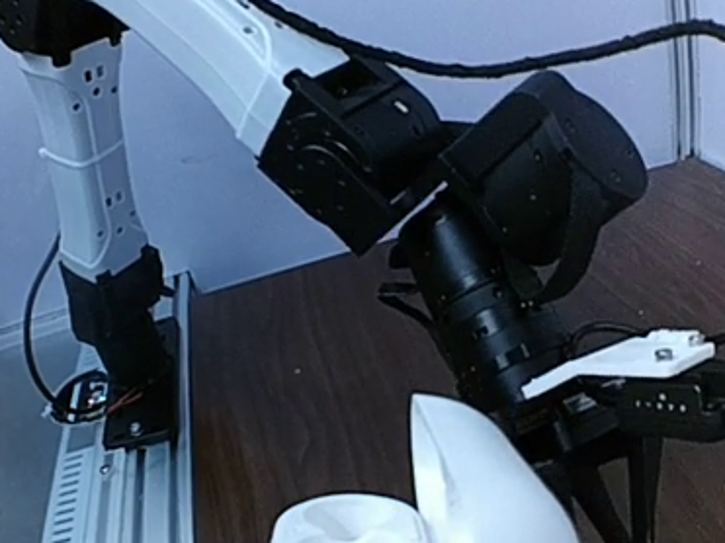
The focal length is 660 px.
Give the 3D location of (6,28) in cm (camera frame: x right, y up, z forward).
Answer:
(-22.9, 16.2, 37.0)

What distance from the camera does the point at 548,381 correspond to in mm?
269

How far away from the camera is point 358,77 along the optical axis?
316 mm

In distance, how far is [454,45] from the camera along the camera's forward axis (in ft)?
2.50

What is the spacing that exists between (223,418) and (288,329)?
135mm

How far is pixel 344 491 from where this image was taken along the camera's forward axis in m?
0.45

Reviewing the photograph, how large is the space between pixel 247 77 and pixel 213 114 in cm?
45.2

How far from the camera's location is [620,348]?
256 millimetres

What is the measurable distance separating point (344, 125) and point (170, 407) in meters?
0.36

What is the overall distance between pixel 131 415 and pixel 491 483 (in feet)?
1.75

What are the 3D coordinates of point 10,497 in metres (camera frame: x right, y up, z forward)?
(-0.306, -0.194, 0.498)

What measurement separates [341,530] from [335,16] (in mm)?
710

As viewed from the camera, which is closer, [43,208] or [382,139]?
[382,139]

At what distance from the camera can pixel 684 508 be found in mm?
375

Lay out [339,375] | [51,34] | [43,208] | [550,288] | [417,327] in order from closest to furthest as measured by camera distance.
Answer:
[550,288] → [51,34] → [339,375] → [417,327] → [43,208]

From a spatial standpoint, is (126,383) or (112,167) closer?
(112,167)

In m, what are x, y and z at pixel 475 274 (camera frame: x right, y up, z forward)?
(0.052, -0.001, 0.301)

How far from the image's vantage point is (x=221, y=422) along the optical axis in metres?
0.55

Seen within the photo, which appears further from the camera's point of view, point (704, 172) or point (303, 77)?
point (704, 172)

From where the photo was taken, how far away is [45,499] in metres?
0.49

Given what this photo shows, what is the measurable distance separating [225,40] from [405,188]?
0.11 meters

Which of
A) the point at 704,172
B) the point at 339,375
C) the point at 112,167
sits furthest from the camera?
the point at 704,172

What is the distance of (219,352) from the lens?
64.1 centimetres
